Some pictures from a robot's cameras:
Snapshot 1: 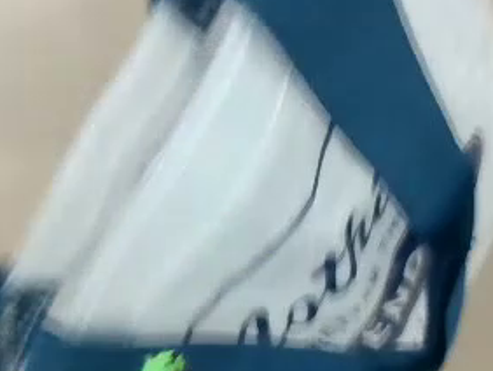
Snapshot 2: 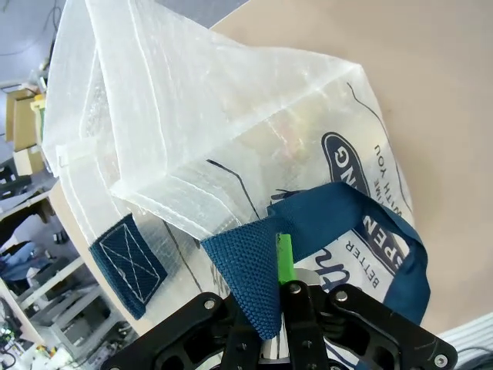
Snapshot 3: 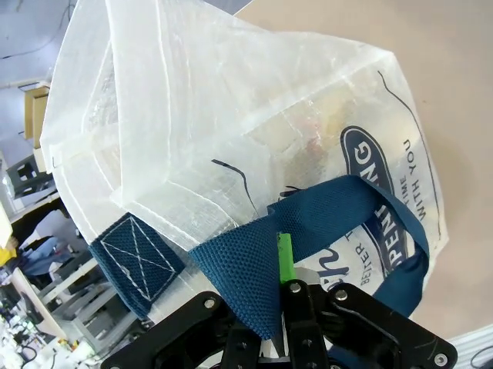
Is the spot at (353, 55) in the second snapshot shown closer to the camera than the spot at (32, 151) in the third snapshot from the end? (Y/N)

Y

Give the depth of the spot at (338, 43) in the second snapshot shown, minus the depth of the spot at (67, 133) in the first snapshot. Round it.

-18 centimetres

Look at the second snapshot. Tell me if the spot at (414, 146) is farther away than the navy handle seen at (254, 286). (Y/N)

Y

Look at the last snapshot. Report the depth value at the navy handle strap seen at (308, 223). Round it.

about 15 centimetres

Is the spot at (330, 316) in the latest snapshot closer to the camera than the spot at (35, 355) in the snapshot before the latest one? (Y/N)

Y

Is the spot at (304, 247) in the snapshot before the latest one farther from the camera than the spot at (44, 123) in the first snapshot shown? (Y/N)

N

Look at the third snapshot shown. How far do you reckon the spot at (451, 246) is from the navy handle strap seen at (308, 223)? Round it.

about 29 centimetres

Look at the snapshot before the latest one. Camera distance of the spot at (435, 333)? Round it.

about 37 centimetres

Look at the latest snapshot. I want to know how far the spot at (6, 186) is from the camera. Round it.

about 151 centimetres

